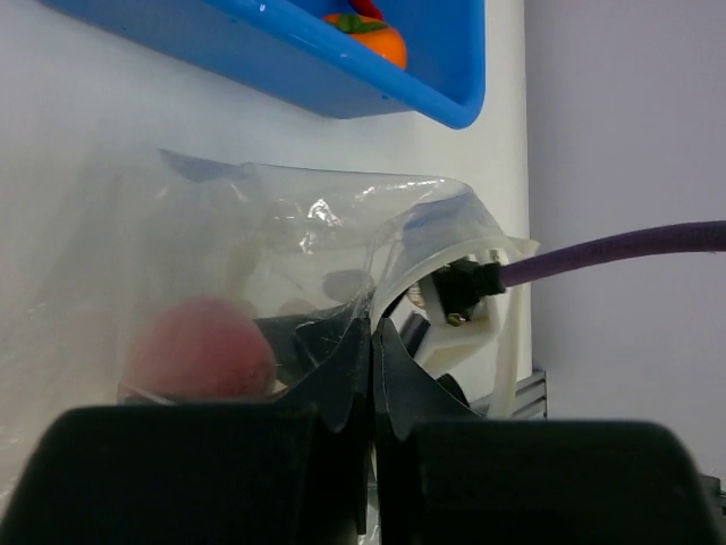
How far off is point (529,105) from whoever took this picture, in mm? 759 millimetres
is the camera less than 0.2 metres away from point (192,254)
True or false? False
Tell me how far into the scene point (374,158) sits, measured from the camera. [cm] 43.4 centimetres
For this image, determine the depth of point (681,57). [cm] 62.0 centimetres
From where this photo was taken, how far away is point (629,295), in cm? 66.1 centimetres
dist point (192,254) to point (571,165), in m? 0.636 metres
